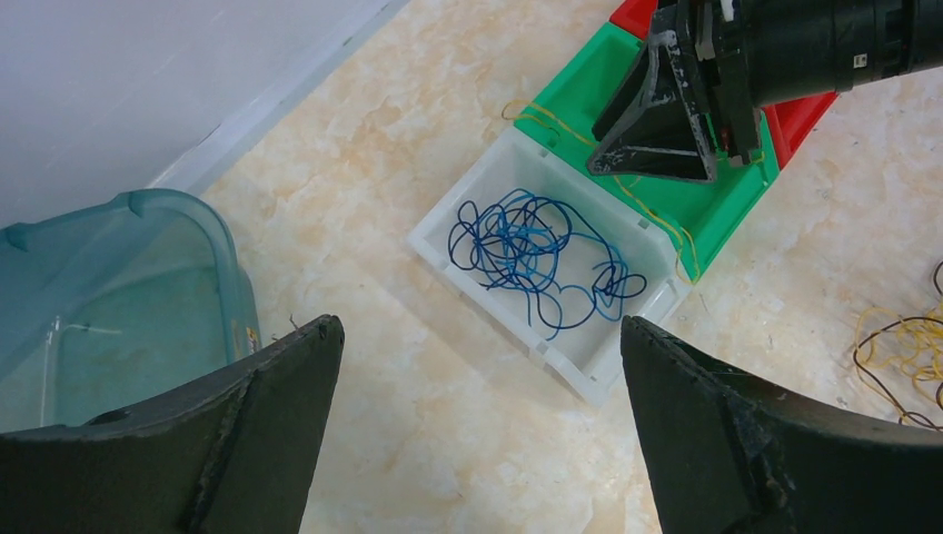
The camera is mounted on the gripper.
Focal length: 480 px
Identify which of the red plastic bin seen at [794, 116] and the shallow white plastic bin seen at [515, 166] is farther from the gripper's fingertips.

the red plastic bin

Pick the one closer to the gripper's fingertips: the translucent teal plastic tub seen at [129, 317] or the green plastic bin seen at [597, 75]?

the green plastic bin

